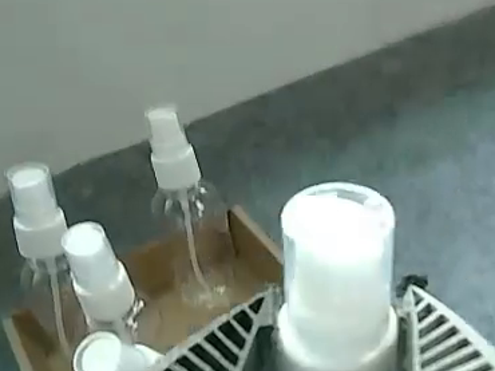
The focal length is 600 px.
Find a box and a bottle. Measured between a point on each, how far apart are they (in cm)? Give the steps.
Box: at (28, 338), depth ≈ 35.1 cm
Bottle: at (189, 210), depth ≈ 32.5 cm
Difference across the image ≈ 12.2 cm
Depth difference = 35.1 - 32.5 = 2.6 cm
Straight-line distance = √(difference across the image² + depth difference²) = √(12.2² + 2.6²) = 12.5 cm
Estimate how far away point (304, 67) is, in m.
0.561
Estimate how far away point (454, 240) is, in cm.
41.6
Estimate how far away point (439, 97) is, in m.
0.537
